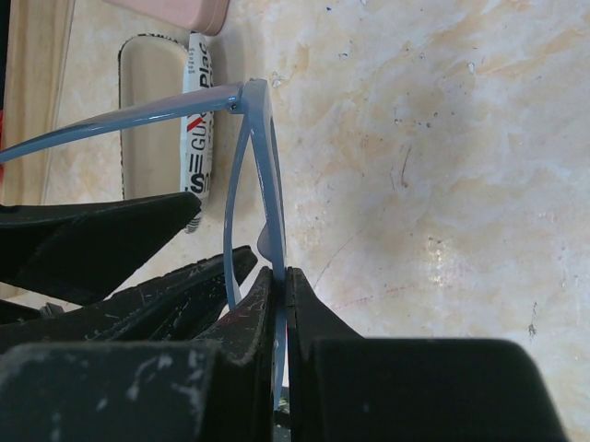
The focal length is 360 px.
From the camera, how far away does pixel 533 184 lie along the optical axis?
205 millimetres

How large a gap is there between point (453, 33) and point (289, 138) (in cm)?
13.0

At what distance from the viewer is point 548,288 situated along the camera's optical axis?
210mm

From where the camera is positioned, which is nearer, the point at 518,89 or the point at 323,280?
the point at 518,89

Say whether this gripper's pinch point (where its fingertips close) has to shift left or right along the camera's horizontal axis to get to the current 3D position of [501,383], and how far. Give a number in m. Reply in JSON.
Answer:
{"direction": "right", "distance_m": 0.022}

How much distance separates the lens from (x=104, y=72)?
0.390 meters

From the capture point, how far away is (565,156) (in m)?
0.196

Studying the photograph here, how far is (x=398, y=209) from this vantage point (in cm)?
24.9

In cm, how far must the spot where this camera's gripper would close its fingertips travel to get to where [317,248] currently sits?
14.0

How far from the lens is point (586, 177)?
192 millimetres

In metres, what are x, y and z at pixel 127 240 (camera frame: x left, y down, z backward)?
(0.080, 0.008, -0.173)

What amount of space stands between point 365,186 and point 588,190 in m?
0.127

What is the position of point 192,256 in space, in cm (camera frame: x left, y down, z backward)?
(10.4, 3.3, -36.6)

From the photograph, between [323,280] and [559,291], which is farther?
[323,280]

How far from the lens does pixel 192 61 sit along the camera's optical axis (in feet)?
0.846

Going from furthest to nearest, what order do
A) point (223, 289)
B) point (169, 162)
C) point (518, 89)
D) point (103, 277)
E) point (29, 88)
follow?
1. point (29, 88)
2. point (169, 162)
3. point (518, 89)
4. point (103, 277)
5. point (223, 289)

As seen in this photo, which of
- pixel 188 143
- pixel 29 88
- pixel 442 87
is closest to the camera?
pixel 442 87

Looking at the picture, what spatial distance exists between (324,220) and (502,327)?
14.0cm

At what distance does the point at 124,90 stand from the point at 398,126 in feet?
0.740

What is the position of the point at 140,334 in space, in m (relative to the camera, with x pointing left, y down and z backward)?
(0.054, 0.038, -0.125)

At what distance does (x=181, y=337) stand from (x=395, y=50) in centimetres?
21.2

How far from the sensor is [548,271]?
20.9 centimetres

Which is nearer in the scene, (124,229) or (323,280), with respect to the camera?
(124,229)

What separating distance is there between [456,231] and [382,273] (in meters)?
0.060

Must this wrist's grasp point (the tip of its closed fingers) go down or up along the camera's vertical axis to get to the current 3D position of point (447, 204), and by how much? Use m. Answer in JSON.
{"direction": "up", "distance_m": 0.032}

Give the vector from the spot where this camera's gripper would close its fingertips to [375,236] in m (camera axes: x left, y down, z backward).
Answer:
(-0.062, -0.011, -0.112)

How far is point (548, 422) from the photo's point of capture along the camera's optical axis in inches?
1.19
